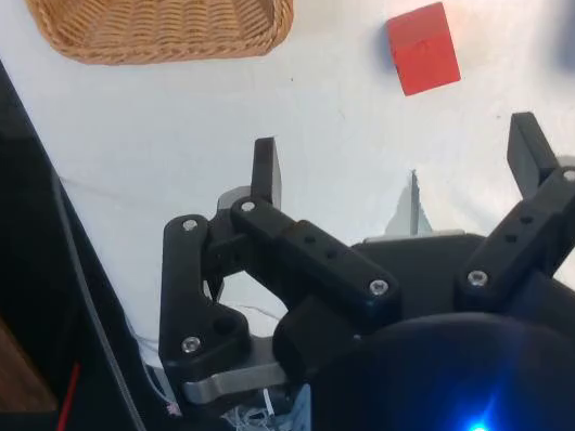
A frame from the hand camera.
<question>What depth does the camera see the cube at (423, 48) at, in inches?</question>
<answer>It's 20.9 inches away.</answer>
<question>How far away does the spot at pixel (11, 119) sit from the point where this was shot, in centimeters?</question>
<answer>160.7 centimeters, roughly.</answer>
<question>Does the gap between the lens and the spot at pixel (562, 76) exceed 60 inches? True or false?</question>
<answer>false</answer>
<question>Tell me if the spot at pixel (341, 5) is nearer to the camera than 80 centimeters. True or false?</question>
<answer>true</answer>
